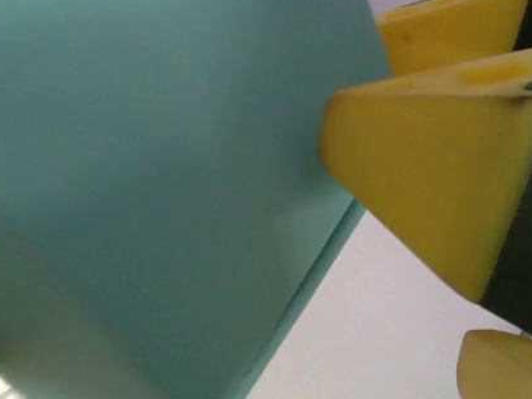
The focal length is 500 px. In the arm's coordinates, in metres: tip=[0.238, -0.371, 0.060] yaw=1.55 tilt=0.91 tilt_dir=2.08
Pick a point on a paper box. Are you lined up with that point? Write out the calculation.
Paper box: pixel (85, 114)
Going straight down, the gripper lands at: (212, 360)
Error right in the picture ≈ -0.025 m
Error up in the picture ≈ 0.044 m
Picture right, in the arm's axes = (cos(yaw), sin(yaw)) = (cos(1.55), sin(1.55)) = (0.021, 1.000)
Picture up, in the arm's axes = (-sin(yaw), cos(yaw)) = (-1.000, 0.021)
Move = error right * picture right + error up * picture up = -0.025 * (0.021, 1.000) + 0.044 * (-1.000, 0.021) = (-0.045, -0.024) m
Target = tip + move = (0.238, -0.371) + (-0.045, -0.024) = (0.193, -0.395) m
Length of the move = sqrt((-0.045)^2 + (-0.024)^2) = 0.051 m
Lined up (within 0.02 m)? 0.051 >= 0.02, so no
